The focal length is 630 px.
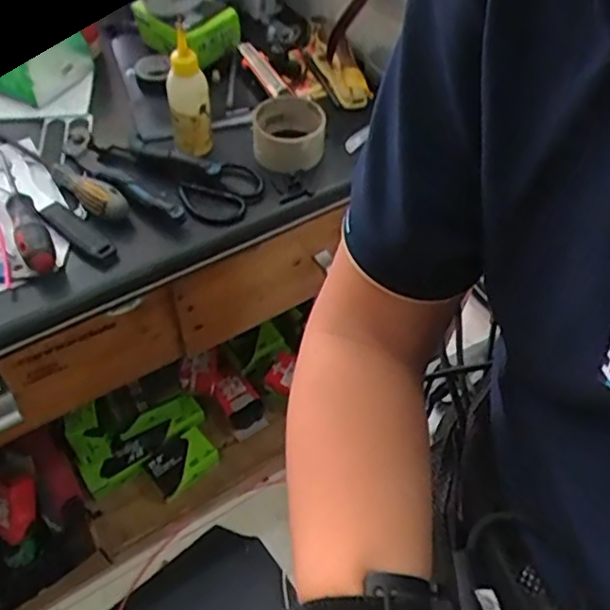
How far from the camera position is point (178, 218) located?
0.659 metres

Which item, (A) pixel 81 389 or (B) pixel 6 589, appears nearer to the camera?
(A) pixel 81 389

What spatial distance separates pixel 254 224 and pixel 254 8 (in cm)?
43.8

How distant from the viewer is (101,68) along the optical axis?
0.913 meters

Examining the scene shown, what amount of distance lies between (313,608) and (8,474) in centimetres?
96.3

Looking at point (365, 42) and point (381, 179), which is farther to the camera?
point (365, 42)

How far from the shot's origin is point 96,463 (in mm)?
1218

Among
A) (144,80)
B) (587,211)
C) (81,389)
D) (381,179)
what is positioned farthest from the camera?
(144,80)

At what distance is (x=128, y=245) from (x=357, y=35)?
400 mm

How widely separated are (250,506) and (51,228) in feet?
2.964

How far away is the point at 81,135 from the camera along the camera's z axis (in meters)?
0.724

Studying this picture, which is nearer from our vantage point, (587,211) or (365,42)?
(587,211)

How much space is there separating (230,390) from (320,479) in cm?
108.0

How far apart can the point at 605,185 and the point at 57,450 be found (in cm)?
110.9

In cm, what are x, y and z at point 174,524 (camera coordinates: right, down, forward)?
(-26.3, 44.1, 127.2)

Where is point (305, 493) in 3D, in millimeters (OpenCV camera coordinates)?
(0, 95, 321)

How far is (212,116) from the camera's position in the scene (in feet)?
2.448

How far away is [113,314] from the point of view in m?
0.669

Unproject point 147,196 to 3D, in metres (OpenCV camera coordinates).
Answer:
(-0.167, -0.115, 0.673)

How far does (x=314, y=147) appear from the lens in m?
0.737

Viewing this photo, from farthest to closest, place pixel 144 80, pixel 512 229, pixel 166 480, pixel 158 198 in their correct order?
pixel 166 480, pixel 144 80, pixel 158 198, pixel 512 229

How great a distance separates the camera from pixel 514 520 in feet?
1.174

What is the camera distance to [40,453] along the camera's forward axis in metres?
1.105
